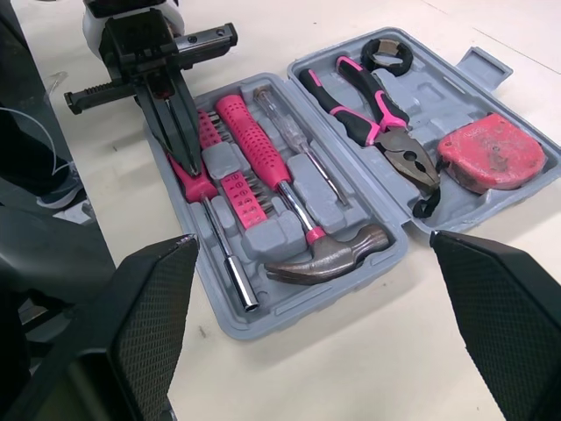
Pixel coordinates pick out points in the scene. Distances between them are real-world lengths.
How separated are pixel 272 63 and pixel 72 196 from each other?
919mm

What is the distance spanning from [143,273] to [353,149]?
0.670 ft

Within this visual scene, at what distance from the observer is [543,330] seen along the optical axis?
6.0 cm

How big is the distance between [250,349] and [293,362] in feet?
0.08

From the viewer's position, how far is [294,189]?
24.2cm

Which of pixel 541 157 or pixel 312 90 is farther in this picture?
pixel 312 90

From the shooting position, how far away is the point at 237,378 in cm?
18.4

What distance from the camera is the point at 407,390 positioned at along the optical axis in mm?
177

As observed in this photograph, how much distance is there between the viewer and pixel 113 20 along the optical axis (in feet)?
0.72

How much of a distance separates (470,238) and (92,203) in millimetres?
253

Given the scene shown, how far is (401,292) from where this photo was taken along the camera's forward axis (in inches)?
7.94

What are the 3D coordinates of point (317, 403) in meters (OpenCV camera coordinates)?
(0.018, 0.096, 0.176)

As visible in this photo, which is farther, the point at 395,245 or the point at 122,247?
the point at 122,247

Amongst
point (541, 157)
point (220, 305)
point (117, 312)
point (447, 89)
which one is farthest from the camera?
point (447, 89)

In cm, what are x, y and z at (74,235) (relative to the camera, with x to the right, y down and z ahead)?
(-22.4, 2.4, 37.3)

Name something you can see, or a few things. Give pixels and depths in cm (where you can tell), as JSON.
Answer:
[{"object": "pink bit holder", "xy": [237, 189], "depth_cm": 23.8}, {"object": "clear tester screwdriver", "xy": [289, 118]}, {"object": "hammer", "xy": [330, 251], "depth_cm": 20.9}, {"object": "grey tool case", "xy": [273, 320], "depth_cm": 18.7}]

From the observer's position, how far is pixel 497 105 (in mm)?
261

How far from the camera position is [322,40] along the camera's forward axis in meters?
0.35
